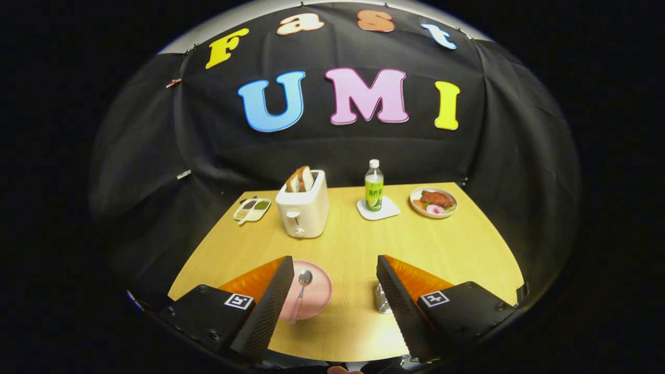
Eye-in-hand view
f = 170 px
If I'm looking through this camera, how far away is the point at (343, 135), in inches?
Approx. 27in
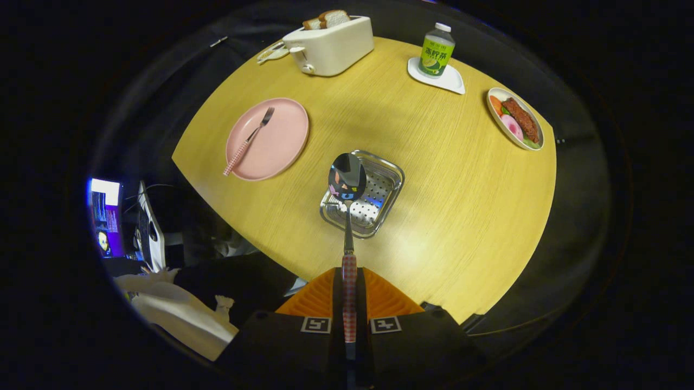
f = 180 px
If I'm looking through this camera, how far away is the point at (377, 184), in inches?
Approx. 11in
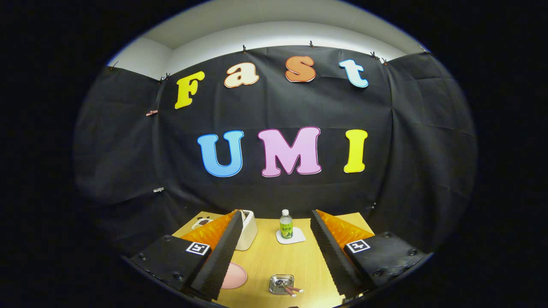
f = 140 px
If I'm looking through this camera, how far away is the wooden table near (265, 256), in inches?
Approx. 19in
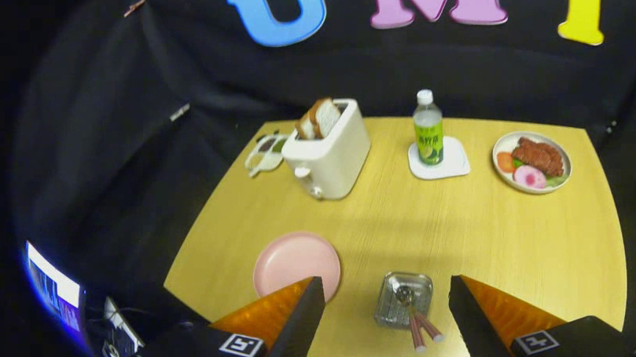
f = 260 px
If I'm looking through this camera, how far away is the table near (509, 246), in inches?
Approx. 14in
